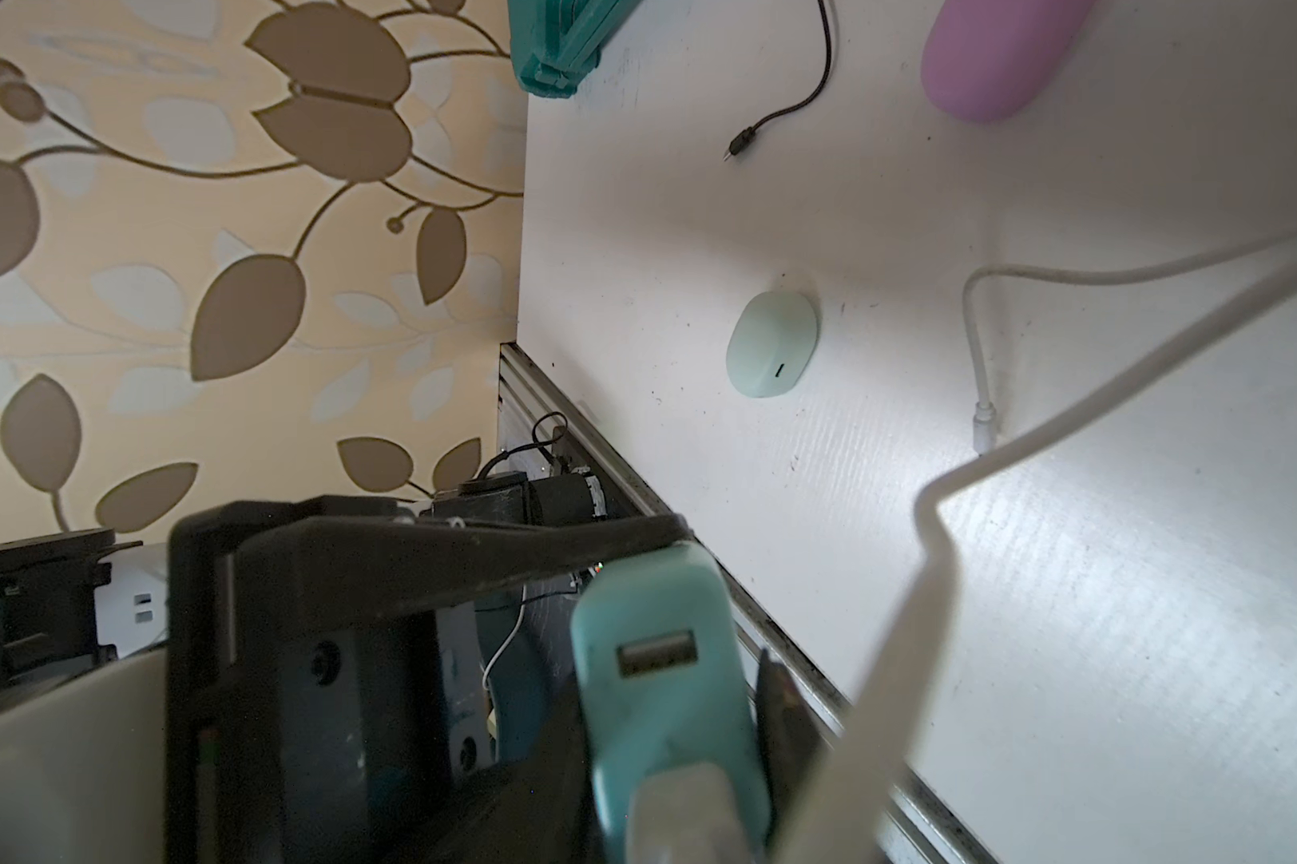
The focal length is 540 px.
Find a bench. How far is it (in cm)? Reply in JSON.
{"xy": [1132, 589], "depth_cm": 18.1}
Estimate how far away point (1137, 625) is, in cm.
18.1
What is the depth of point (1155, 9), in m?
0.165
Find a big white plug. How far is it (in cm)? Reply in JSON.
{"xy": [677, 822], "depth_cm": 6.9}
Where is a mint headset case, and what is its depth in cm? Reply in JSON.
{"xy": [772, 345], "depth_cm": 28.2}
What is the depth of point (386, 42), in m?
0.560
